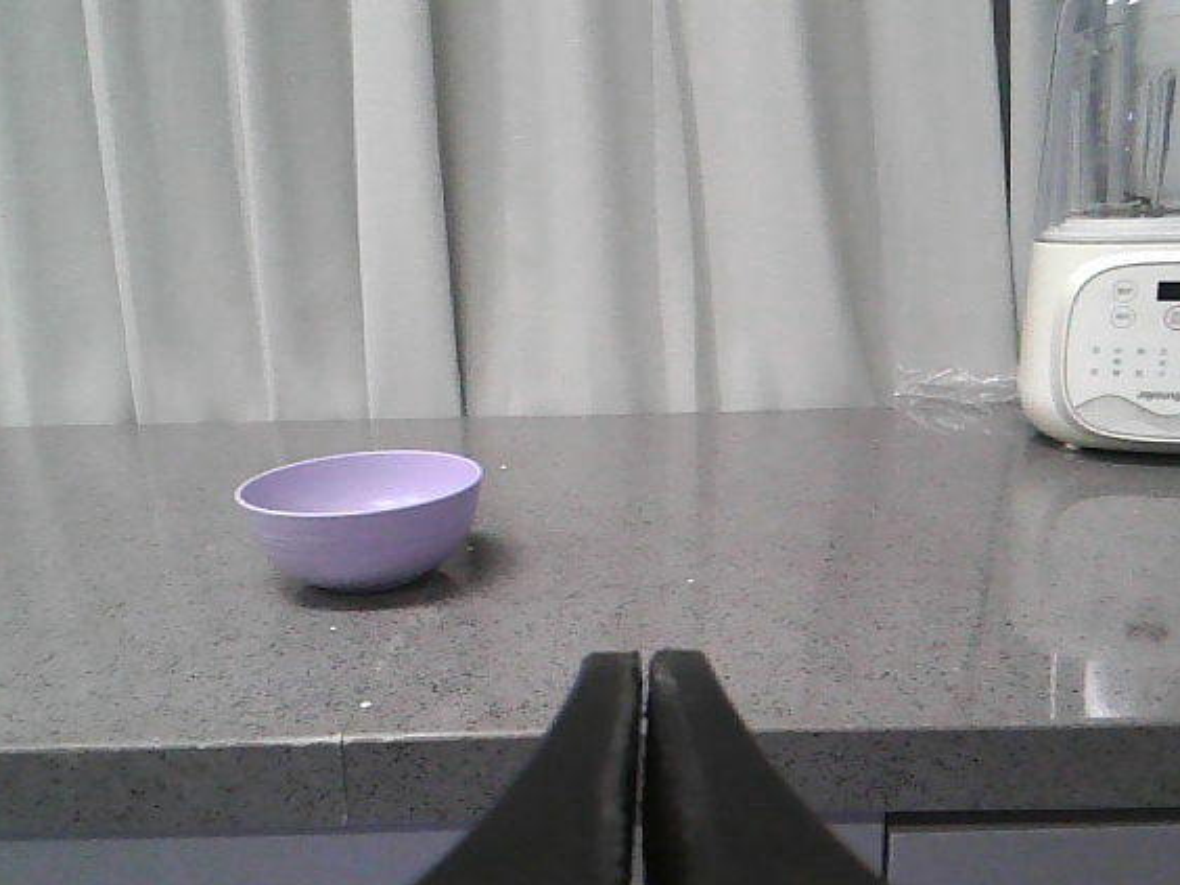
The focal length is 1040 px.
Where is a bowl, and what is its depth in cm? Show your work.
Position in the image: (348, 522)
Edge pixels: (254, 530), (473, 512)
Size in pixels = sqrt((473 - 254)^2 + (530 - 512)^2) = 220 px
Real size: about 11.3 cm
Distance = focal length * real size / size in pixels = 1040 * 11.3 / 220 = 53.4 cm
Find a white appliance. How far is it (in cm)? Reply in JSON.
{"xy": [1166, 333], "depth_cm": 75.9}
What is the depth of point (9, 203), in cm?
98.8
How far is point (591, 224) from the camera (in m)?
1.007
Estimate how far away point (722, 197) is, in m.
1.014
